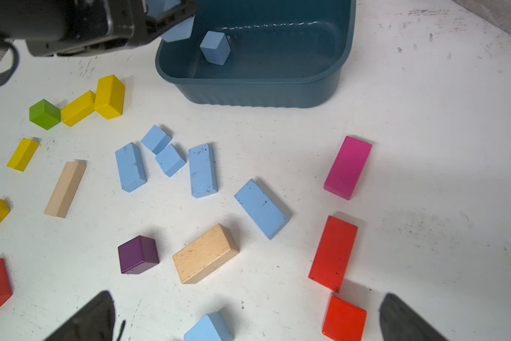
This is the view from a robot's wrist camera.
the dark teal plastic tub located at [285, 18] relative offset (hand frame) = 5.2 centimeters to the right, 10.1 centimeters up, 36.1 centimeters forward
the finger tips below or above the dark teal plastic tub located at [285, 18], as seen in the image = below
